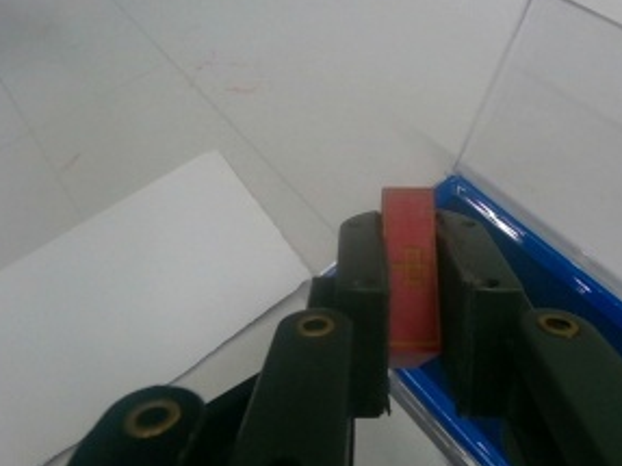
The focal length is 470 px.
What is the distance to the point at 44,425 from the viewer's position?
0.652ft

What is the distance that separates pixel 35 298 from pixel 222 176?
10.2 cm

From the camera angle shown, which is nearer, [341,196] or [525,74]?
[341,196]

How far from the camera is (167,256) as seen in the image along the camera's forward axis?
231 mm

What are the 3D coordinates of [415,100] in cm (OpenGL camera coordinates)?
(5.9, 7.5, -26.2)

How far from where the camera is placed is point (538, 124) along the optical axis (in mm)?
238

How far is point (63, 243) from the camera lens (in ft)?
0.808

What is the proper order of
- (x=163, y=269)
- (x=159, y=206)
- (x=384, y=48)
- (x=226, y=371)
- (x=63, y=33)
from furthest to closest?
(x=63, y=33)
(x=384, y=48)
(x=159, y=206)
(x=163, y=269)
(x=226, y=371)

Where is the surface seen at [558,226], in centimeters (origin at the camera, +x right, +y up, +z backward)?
(11.4, 0.3, -20.5)

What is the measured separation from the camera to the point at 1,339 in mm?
223

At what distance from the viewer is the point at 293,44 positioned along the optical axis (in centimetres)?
30.4

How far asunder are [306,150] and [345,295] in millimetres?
185

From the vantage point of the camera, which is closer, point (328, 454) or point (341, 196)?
point (328, 454)

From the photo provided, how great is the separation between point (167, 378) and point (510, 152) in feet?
0.627

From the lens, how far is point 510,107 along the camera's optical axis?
0.814 ft

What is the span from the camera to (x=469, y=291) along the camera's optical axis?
0.074 meters

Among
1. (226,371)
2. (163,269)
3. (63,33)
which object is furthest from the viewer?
(63,33)

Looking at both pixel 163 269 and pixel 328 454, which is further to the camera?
pixel 163 269

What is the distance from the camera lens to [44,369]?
0.696ft

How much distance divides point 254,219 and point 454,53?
0.528ft

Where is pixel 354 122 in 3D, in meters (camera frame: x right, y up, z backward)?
(0.025, 0.061, -0.260)

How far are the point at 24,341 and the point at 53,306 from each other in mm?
17

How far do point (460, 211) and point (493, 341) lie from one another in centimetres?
13.6
